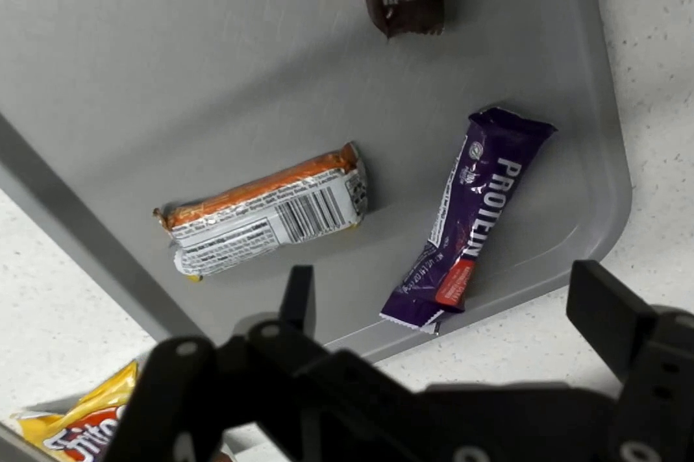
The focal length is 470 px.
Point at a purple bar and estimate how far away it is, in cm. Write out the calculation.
Position in the image: (472, 221)
Endpoints: (407, 326), (517, 114)
Size in pixels = √((517 − 407)² + (326 − 114)²) = 239 px
True size ≈ 14.3 cm
Distance from the camera = focal length × true size ÷ size in pixels = 470 × 14.3 ÷ 239 = 28.1 cm
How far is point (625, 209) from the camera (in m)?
0.284
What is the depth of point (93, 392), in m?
0.325
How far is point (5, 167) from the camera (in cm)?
24.1
